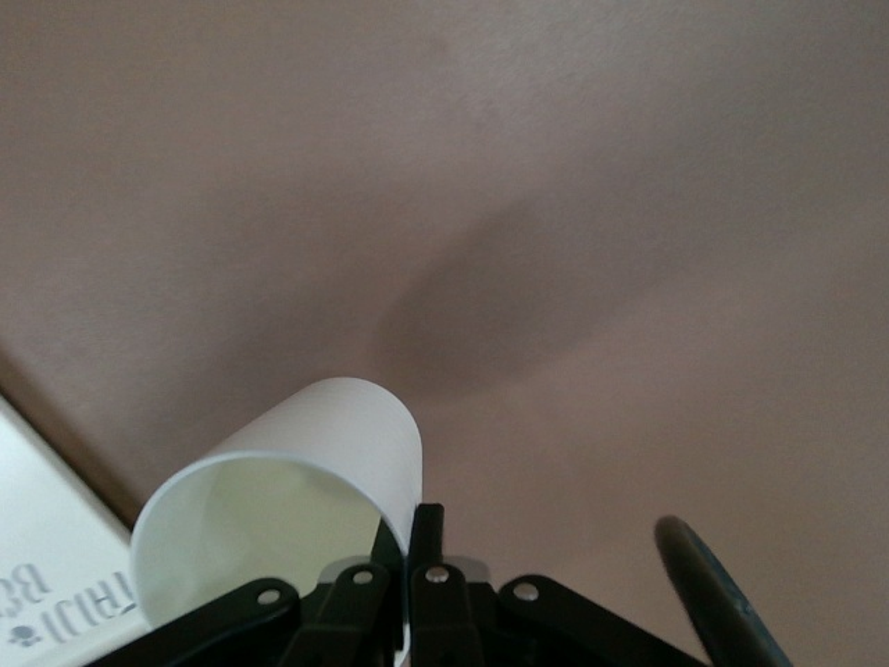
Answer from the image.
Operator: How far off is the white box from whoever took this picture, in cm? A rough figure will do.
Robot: Roughly 29 cm
